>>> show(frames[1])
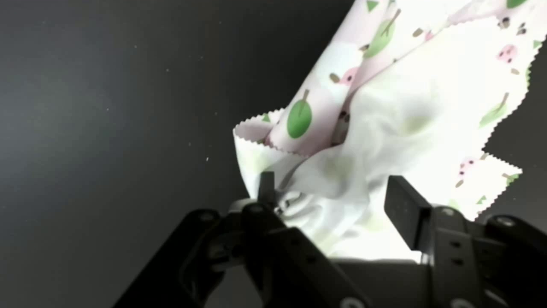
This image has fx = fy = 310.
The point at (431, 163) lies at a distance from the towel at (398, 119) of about 3 centimeters.
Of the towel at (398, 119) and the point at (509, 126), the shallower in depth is the towel at (398, 119).
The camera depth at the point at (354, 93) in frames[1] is 15 centimeters.
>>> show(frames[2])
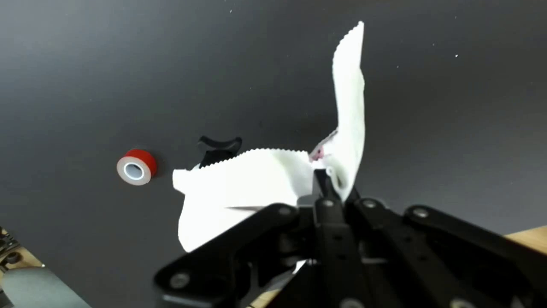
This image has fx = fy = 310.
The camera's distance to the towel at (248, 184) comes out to 18 centimeters.
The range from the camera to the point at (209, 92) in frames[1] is 16 centimeters.
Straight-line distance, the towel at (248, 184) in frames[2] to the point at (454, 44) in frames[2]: 34 centimeters.
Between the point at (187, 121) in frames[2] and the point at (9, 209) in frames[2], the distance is 40 centimeters.
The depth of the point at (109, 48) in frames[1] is 15 centimeters.
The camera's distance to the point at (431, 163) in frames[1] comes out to 16 centimeters.
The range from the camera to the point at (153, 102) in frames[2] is 44 centimeters.
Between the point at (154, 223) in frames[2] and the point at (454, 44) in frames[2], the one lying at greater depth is the point at (154, 223) in frames[2].
